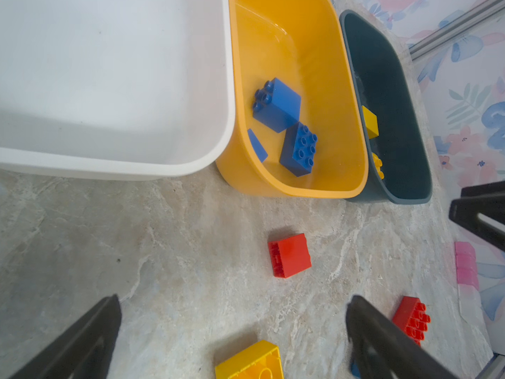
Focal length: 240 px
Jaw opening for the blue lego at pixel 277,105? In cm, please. About 5.2 cm
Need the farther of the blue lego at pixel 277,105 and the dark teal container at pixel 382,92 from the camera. The dark teal container
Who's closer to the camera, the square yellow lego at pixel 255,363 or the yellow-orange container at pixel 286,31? The square yellow lego
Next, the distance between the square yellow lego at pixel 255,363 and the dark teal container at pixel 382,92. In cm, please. About 40.7 cm
